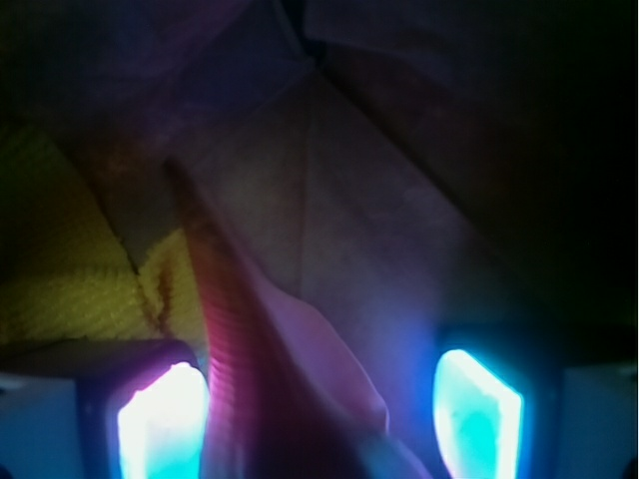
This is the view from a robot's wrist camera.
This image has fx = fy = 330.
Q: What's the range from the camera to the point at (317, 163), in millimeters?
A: Approx. 76 millimeters
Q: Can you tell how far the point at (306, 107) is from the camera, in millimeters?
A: Approx. 76 millimeters
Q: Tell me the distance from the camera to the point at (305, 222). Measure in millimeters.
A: Approx. 77 millimeters
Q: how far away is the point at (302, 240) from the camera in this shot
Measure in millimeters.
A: Approx. 77 millimeters
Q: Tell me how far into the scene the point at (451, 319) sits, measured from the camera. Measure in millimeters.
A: Approx. 69 millimeters
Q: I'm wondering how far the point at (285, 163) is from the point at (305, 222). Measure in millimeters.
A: Approx. 14 millimeters
